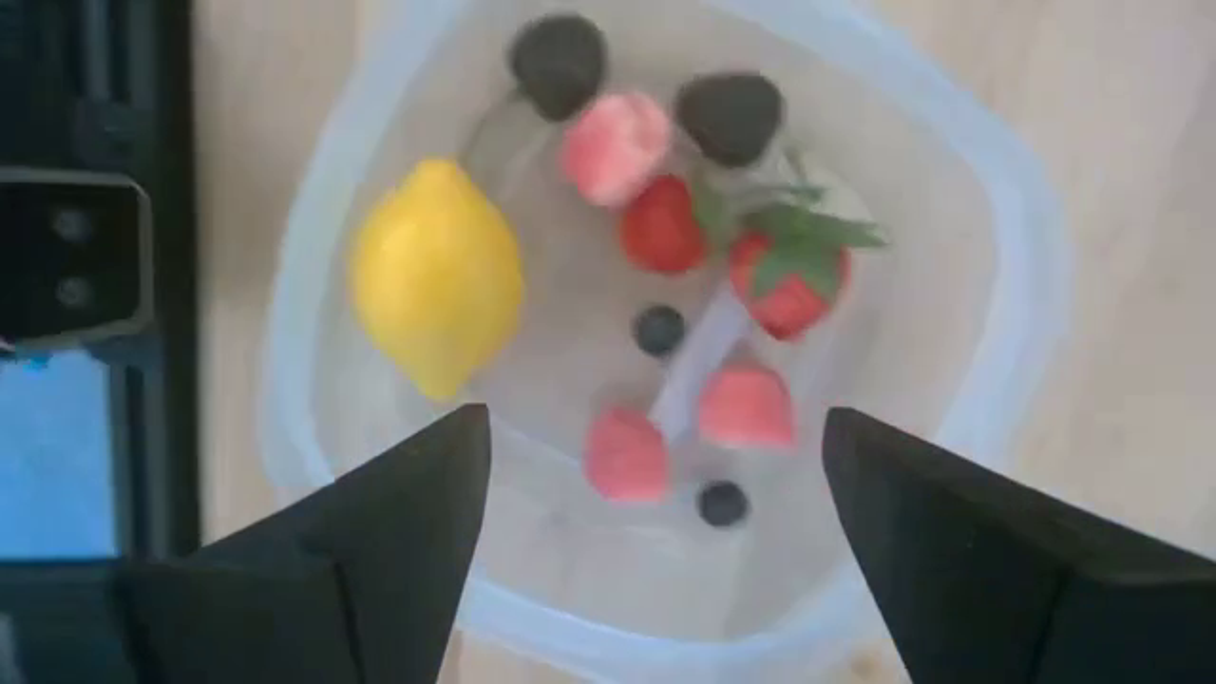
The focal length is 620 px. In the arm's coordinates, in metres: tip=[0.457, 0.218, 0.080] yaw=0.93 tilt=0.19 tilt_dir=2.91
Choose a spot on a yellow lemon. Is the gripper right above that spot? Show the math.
Yellow lemon: pixel (437, 276)
Going straight down, the gripper lands at: (659, 356)
Error right in the image ≈ -0.054 m
Error up in the image ≈ 0.026 m
Image right, in the arm's axes = (cos(yaw), sin(yaw)) = (cos(0.93), sin(0.93)) = (0.598, 0.802)
Image up, in the arm's axes = (-sin(yaw), cos(yaw)) = (-0.802, 0.598)
Move = error right × image right + error up × image up = -0.054 × (0.598, 0.802) + 0.026 × (-0.802, 0.598) = (-0.053, -0.028) m
Goal = tip + move = (0.457, 0.218) + (-0.053, -0.028) = (0.404, 0.190) m
Distance to move = √((-0.053)² + (-0.028)²) = 0.060 m
Lined up (within 0.02 m)? 0.060 ≥ 0.02, so no
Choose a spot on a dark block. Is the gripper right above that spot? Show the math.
Dark block: pixel (78, 247)
Going straight down, the gripper lands at: (659, 356)
Error right in the image ≈ -0.155 m
Error up in the image ≈ 0.032 m
Image right, in the arm's axes = (cos(yaw), sin(yaw)) = (cos(0.93), sin(0.93)) = (0.598, 0.802)
Image up, in the arm's axes = (-sin(yaw), cos(yaw)) = (-0.802, 0.598)
Move = error right × image right + error up × image up = -0.155 × (0.598, 0.802) + 0.032 × (-0.802, 0.598) = (-0.118, -0.105) m
Goal = tip + move = (0.457, 0.218) + (-0.118, -0.105) = (0.339, 0.113) m
Distance to move = √((-0.118)² + (-0.105)²) = 0.158 m
Lined up (within 0.02 m)? 0.158 ≥ 0.02, so no
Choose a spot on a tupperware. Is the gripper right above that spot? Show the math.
Tupperware: pixel (988, 247)
Going straight down, the gripper lands at: (659, 356)
Error right in the image ≈ 0.096 m
Error up in the image ≈ 0.032 m
Image right, in the arm's axes = (cos(yaw), sin(yaw)) = (cos(0.93), sin(0.93)) = (0.598, 0.802)
Image up, in the arm's axes = (-sin(yaw), cos(yaw)) = (-0.802, 0.598)
Move = error right × image right + error up × image up = 0.096 × (0.598, 0.802) + 0.032 × (-0.802, 0.598) = (0.032, 0.096) m
Goal = tip + move = (0.457, 0.218) + (0.032, 0.096) = (0.489, 0.314) m
Distance to move = √(0.032² + 0.096²) = 0.101 m
Lined up (within 0.02 m)? 0.101 ≥ 0.02, so no
